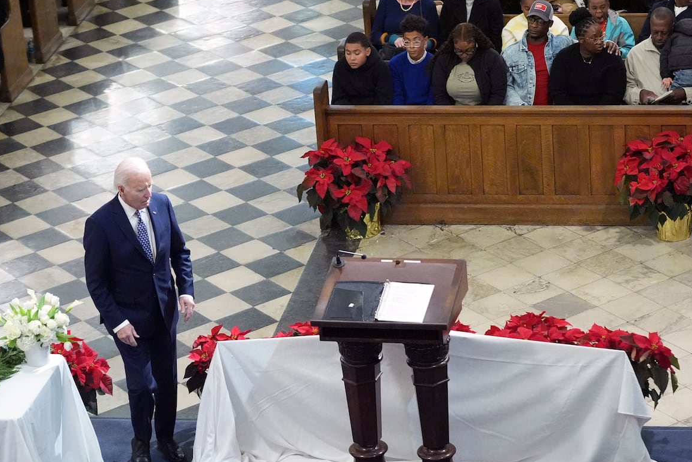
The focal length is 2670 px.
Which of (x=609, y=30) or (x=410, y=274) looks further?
(x=609, y=30)

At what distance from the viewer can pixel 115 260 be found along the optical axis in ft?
34.6

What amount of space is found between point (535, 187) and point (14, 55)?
5622 mm

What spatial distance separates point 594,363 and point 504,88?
5669 mm

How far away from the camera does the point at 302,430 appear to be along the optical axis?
1092 centimetres

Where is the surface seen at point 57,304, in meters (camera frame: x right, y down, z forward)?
(-1.15, 0.29, 10.63)

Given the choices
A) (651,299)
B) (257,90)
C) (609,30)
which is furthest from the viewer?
(257,90)

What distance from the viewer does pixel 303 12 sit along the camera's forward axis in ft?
73.9

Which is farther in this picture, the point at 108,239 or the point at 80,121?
the point at 80,121

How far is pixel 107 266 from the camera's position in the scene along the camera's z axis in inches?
416

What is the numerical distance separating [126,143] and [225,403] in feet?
25.8

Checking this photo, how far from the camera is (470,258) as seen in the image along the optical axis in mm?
15217

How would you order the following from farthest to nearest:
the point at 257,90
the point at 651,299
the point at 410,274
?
1. the point at 257,90
2. the point at 651,299
3. the point at 410,274

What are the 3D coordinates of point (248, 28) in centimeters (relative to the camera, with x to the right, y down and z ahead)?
(-80, -167, 2206)

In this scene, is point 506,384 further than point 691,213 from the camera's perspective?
No

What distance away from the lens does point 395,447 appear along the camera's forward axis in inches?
423

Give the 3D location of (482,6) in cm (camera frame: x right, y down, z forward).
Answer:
(87, -143, 1698)

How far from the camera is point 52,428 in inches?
413

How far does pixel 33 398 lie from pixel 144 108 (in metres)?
9.38

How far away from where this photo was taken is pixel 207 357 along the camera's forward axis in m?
11.2

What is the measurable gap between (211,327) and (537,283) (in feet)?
5.88

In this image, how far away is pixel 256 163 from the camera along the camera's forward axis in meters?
17.8

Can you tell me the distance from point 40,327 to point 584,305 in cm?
438
